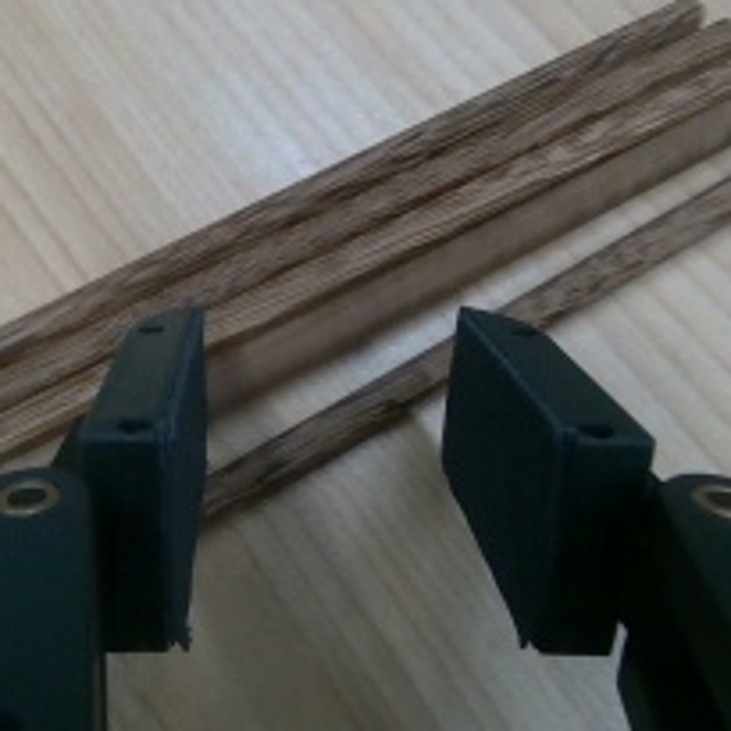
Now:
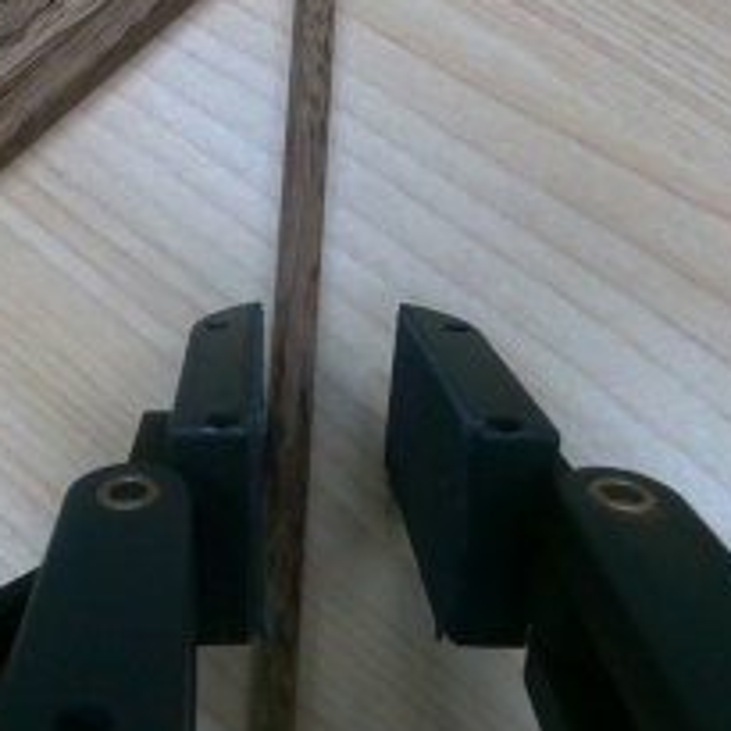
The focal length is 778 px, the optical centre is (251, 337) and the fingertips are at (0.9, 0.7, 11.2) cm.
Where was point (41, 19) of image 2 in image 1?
[522, 163]
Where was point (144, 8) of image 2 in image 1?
[627, 182]
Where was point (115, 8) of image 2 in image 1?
[598, 174]
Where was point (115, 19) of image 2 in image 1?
[597, 184]
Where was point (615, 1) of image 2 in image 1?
out of view
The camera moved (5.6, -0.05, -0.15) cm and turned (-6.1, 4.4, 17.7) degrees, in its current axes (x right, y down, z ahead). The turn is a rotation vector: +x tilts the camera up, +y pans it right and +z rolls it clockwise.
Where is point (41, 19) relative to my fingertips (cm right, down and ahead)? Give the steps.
Same point in image 1: (522, 163)
Lens distortion: small
Corrected for the turn = (522, 163) rotated by (6.1, -4.4, -17.7) degrees = (387, 12)
Shift in x = 387 - 41 = 346 px
Pixels from centre = 387 - 251 = 136 px
Depth = (focal length × move right - pixels from centre × move ahead) / shift = (778 × 5.6 - 136 × (-0.15)) / 346 = (4356.8 - (-20.4)) / 346 = 4377.2 / 346 = 12.7 cm
Right of the camera = (x - centre x) × depth / focal length = (41 - 251) × 12.7 / 778 = -3.4 cm
Down from the camera = (y - centre y) × depth / focal length = (19 - 337) × 12.7 / 778 = -5.2 cm
Offset = (right, down, depth) - fingertips = (-3.4, -5.2, 12.7) - (0.9, 0.7, 11.2) = (-4.3, -5.9, 1.5) cm
Between the fingers? no
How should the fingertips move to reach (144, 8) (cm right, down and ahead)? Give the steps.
Same point in image 1: (627, 182)
Lens distortion: small
Corrected for the turn = (627, 182) rotated by (6.1, -4.4, -17.7) degrees = (491, 1)
Shift in x = 491 - 144 = 347 px
Pixels from centre = 491 - 251 = 240 px
Depth = (focal length × move right - pixels from centre × move ahead) / shift = (778 × 5.6 - 240 × (-0.15)) / 347 = (4356.8 - (-36)) / 347 = 4392.8 / 347 = 12.7 cm
Right of the camera = (x - centre x) × depth / focal length = (144 - 251) × 12.7 / 778 = -1.7 cm
Down from the camera = (y - centre y) × depth / focal length = (8 - 337) × 12.7 / 778 = -5.4 cm
Offset = (right, down, depth) - fingertips = (-1.7, -5.4, 12.7) - (0.9, 0.7, 11.2) = (-2.6, -6.1, 1.5) cm
Between the fingers? no
